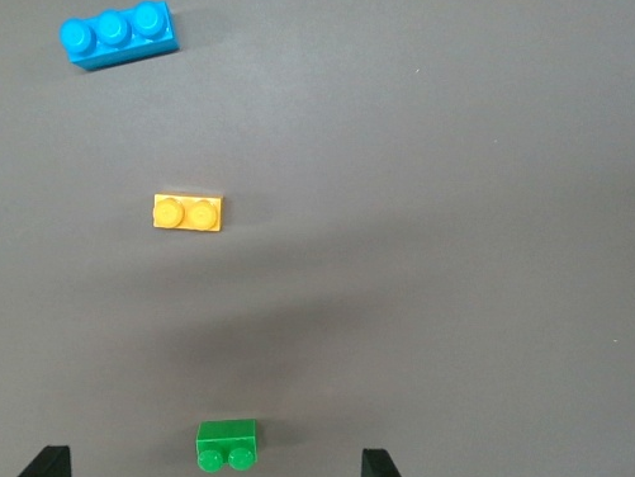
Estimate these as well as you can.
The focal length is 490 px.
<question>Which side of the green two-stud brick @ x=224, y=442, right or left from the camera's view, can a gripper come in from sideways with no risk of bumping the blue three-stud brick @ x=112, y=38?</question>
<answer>Right.</answer>
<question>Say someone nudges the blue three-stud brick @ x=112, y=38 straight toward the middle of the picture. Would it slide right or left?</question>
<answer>Right.</answer>
